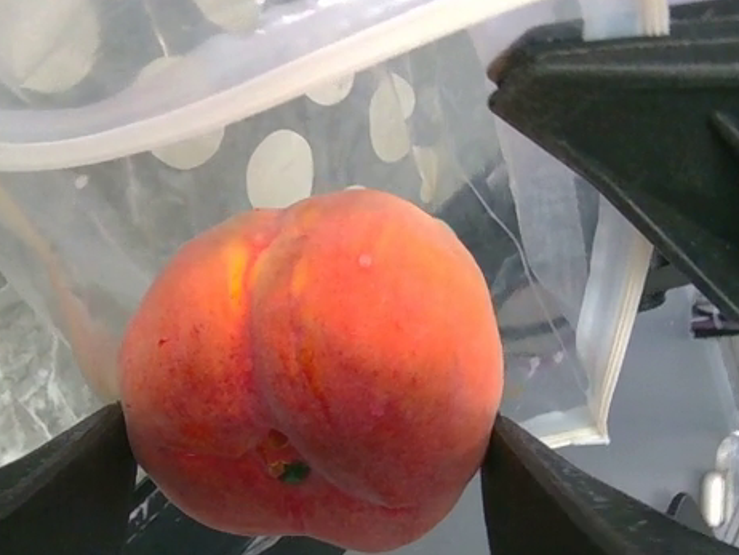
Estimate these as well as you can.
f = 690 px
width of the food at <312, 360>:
6.8 cm
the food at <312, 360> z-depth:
11.1 cm
